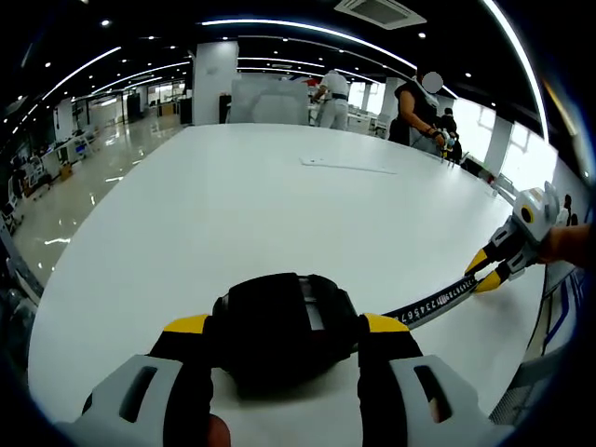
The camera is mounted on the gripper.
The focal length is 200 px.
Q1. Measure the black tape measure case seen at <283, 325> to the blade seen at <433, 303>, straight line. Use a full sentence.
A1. Between the black tape measure case seen at <283, 325> and the blade seen at <433, 303>, the distance is 19.1 cm.

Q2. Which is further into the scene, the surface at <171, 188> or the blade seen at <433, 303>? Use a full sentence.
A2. Of the surface at <171, 188> and the blade seen at <433, 303>, the more distant from the viewpoint is the surface at <171, 188>.

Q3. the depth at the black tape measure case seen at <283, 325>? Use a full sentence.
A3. The black tape measure case seen at <283, 325> sits 7.6 cm from the camera.

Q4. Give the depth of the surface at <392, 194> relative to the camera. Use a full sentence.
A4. The camera sees the surface at <392, 194> at a depth of 40.3 cm.

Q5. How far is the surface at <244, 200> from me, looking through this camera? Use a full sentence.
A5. Measured from the camera, the surface at <244, 200> is 30.1 cm away.

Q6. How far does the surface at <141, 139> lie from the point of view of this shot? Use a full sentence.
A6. The surface at <141, 139> is at a depth of 306.0 cm.

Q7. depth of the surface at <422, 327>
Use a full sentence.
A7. From where the picture was taken, the surface at <422, 327> is about 15.5 cm away.

